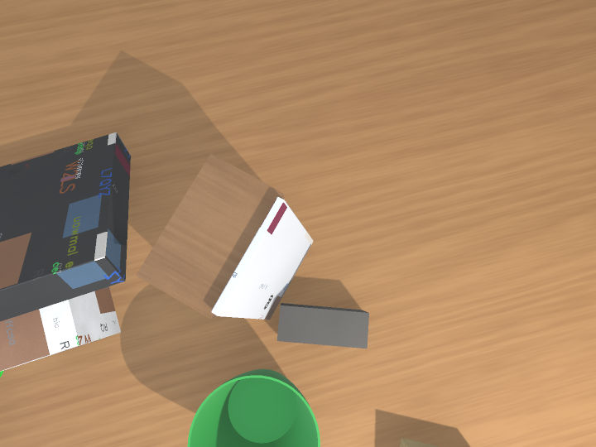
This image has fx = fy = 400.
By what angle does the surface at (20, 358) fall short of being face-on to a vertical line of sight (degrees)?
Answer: 0
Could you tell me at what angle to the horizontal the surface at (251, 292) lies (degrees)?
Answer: 77
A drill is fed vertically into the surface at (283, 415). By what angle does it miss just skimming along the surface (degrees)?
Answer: 90
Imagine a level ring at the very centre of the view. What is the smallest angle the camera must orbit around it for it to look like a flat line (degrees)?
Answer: 82
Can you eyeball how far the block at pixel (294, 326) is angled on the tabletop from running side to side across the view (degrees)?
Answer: 5
